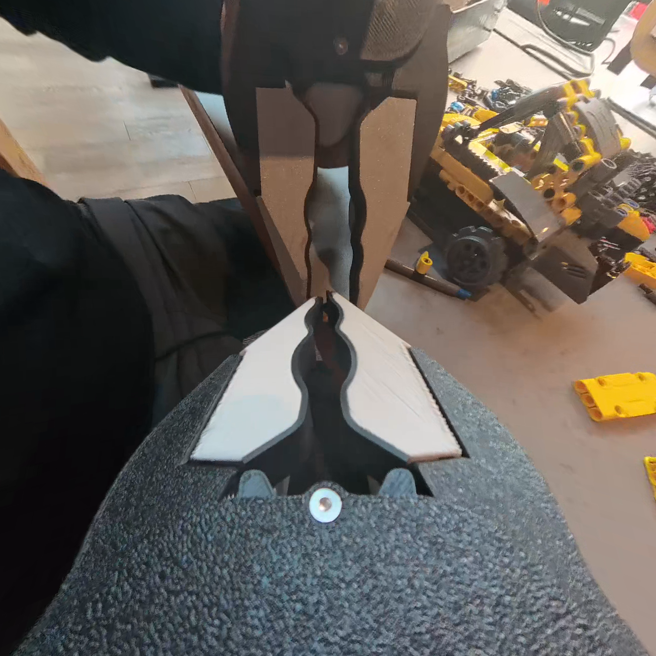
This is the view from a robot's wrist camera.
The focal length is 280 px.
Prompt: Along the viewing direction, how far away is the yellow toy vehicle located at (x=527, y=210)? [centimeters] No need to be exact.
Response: About 14 cm

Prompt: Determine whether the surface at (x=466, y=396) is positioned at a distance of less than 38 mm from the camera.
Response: No

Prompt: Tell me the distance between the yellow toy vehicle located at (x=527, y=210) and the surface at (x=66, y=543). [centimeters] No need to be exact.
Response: About 30 cm

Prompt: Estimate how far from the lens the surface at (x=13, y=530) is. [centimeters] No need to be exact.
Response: About 13 cm

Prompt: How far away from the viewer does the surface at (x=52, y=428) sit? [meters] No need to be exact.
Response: About 0.14 m

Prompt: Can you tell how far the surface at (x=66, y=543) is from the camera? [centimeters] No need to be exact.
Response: About 15 cm

